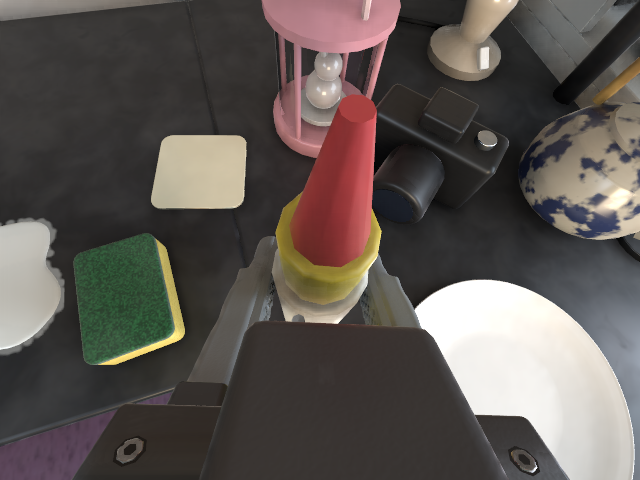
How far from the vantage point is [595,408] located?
0.825ft

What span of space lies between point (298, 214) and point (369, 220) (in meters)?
0.019

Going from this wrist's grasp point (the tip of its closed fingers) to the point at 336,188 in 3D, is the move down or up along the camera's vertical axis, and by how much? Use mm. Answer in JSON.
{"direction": "up", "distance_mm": 17}

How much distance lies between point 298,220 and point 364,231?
0.056ft

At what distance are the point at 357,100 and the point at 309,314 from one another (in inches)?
3.33

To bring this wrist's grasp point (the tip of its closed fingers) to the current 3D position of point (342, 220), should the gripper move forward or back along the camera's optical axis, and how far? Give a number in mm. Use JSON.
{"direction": "back", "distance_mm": 102}

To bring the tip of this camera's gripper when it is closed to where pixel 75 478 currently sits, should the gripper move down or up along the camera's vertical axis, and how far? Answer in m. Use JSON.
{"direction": "down", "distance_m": 0.029}

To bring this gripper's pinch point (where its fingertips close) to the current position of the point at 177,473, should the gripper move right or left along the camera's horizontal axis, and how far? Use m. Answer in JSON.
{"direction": "left", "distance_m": 0.021}

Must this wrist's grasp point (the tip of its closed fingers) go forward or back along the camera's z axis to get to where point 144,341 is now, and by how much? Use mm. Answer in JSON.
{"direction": "forward", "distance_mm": 62}

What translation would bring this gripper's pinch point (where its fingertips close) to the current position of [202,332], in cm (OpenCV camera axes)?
(-10.2, 7.5, 9.7)

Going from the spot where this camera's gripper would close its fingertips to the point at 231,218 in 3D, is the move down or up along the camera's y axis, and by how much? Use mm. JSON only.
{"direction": "up", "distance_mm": 29}

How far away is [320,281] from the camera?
0.084 metres

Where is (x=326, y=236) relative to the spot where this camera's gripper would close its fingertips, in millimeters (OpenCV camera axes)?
(3, -8, -97)

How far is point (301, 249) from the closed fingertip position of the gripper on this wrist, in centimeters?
8.6

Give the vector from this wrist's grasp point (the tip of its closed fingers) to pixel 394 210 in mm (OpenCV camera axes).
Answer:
(73, -35, 119)

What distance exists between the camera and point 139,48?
394 mm

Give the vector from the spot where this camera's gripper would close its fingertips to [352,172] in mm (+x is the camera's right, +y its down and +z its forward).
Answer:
(7, -19, -114)

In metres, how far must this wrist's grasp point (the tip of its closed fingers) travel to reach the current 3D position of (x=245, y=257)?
0.147

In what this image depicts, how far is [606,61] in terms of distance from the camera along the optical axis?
0.347m

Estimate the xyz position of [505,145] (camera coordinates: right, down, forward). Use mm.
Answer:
(169, -86, 273)
